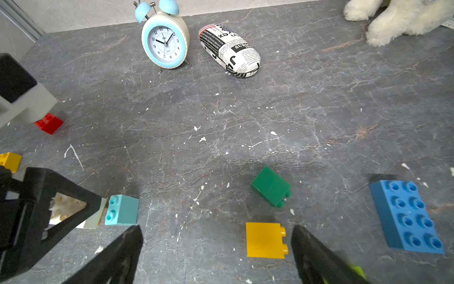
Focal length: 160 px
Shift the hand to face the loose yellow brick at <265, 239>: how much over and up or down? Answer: Right: 5.1 centimeters, down: 8.0 centimeters.
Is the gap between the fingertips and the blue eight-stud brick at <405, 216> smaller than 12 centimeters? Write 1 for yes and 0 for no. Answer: 0
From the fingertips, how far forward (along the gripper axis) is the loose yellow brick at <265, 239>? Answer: 5.0 centimeters.
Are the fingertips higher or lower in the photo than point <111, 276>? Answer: Higher.
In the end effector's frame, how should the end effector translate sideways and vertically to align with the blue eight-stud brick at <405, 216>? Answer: Right: 18.6 centimeters, down: 4.5 centimeters.
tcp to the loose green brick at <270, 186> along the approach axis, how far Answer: 9.2 centimeters.
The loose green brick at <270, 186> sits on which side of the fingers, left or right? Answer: Right.
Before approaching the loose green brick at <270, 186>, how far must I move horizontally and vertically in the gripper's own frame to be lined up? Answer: Right: 6.3 centimeters, down: 4.7 centimeters.
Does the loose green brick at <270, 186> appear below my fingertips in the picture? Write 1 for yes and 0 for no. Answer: 0.
